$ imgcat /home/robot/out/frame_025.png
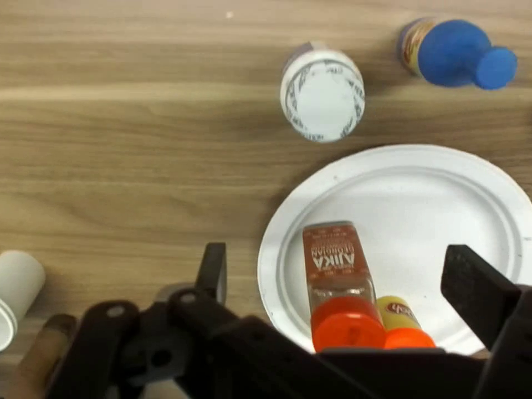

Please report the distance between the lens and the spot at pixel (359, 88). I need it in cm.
~20.1 centimetres.
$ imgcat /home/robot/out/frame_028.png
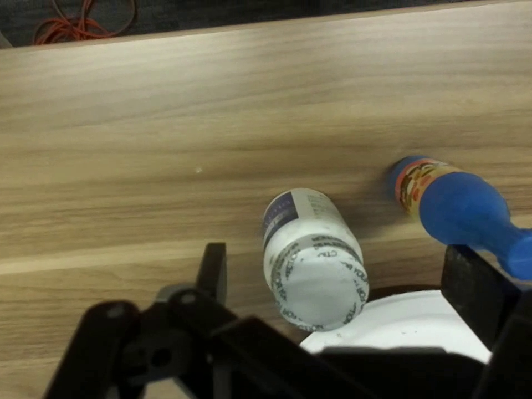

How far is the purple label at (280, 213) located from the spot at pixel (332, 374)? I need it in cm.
~13.0 centimetres.
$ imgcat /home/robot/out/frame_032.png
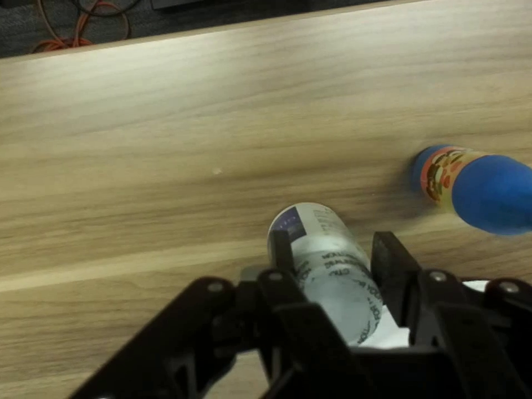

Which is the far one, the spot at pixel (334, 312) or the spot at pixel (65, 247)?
The spot at pixel (65, 247).
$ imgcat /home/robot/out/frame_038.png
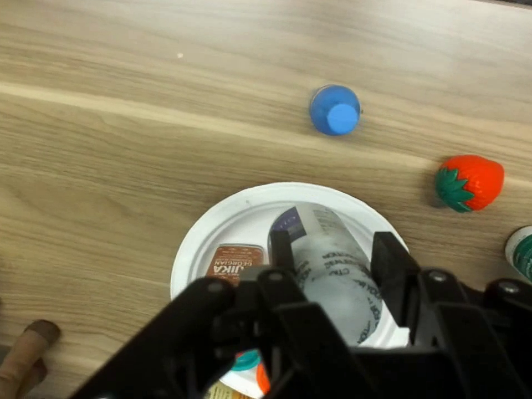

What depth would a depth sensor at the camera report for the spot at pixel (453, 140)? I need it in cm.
~32.8 centimetres.
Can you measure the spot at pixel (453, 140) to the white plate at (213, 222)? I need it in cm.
~20.6 centimetres.
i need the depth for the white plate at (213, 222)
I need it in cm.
~34.4 centimetres.
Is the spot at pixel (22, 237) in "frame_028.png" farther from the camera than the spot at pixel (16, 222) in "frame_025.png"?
No.
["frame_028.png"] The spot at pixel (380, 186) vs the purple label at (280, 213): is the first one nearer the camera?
No.
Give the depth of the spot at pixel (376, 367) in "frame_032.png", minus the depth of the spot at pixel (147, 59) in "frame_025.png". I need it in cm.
-18.9 centimetres.
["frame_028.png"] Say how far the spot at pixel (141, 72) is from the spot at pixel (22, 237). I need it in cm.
~12.5 centimetres.
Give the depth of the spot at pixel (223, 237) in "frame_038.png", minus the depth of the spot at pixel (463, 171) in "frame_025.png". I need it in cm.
7.6 centimetres.
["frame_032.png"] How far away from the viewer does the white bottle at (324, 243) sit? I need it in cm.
~17.1 centimetres.
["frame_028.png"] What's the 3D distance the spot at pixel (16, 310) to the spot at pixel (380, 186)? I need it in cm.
~24.3 centimetres.
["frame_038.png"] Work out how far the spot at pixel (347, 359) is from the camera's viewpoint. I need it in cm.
~8.4 centimetres.
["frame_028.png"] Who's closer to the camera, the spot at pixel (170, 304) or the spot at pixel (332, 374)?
The spot at pixel (332, 374).
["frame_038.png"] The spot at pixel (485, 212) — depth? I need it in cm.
~34.3 centimetres.
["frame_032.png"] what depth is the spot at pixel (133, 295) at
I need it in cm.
~24.7 centimetres.
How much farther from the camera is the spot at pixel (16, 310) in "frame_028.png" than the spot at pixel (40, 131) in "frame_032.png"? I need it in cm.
3.8 centimetres.
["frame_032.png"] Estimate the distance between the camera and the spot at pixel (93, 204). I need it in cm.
~23.2 centimetres.
